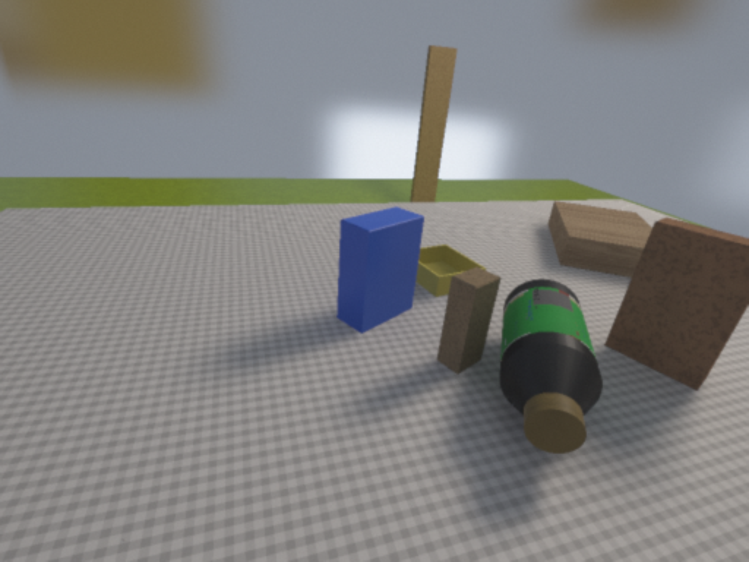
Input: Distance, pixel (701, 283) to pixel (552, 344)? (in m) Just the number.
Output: 0.134
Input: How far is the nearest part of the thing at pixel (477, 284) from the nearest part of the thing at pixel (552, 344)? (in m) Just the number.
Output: 0.010
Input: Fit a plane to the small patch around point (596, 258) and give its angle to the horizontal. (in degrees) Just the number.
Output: 90
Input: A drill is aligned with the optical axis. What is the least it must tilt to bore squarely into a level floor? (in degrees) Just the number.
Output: 63
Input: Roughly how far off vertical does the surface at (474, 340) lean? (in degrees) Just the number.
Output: 0
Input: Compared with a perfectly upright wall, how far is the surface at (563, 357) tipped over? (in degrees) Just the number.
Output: 59
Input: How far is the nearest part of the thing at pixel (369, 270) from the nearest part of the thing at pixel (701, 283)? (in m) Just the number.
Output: 0.164
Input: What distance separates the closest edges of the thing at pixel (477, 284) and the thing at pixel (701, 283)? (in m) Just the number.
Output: 0.116
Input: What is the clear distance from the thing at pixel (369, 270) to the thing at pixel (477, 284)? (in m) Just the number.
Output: 0.060
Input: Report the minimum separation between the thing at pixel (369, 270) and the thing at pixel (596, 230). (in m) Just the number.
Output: 0.229
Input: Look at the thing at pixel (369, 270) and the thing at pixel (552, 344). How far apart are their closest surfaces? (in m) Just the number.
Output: 0.077
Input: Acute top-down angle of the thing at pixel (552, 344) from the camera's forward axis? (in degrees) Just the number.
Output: 16
